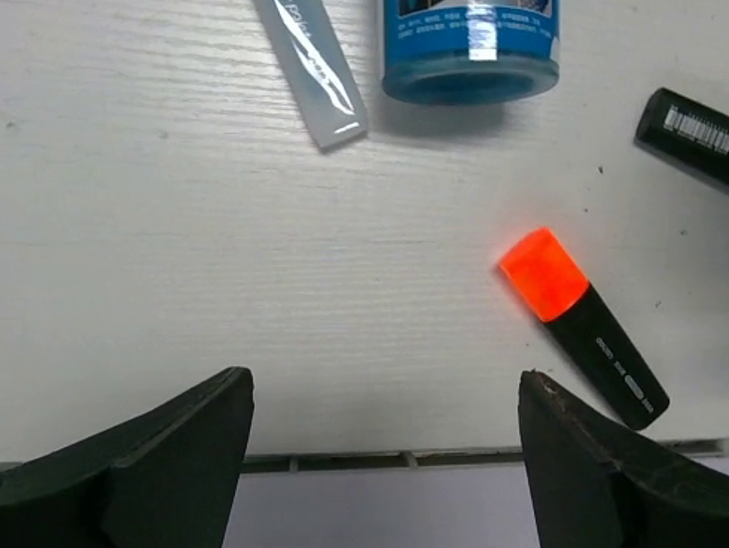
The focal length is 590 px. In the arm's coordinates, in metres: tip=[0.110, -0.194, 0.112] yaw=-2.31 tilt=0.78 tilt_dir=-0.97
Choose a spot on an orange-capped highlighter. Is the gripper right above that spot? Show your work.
Orange-capped highlighter: pixel (539, 265)
Spot straight below the gripper: (339, 323)
Offset right in the image ≈ 0.083 m
Offset up in the image ≈ 0.025 m
Image right, in the arm's axes = (cos(yaw), sin(yaw)) = (cos(-2.31), sin(-2.31)) = (-0.674, -0.739)
Image up, in the arm's axes = (-sin(yaw), cos(yaw)) = (0.739, -0.674)
Move = offset right × image right + offset up × image up = 0.083 × (-0.674, -0.739) + 0.025 × (0.739, -0.674) = (-0.037, -0.078) m
Goal = tip + move = (0.110, -0.194) + (-0.037, -0.078) = (0.073, -0.272) m
Distance to move = √((-0.037)² + (-0.078)²) = 0.086 m
Lined up (within 0.02 m)? 0.086 ≥ 0.02, so no
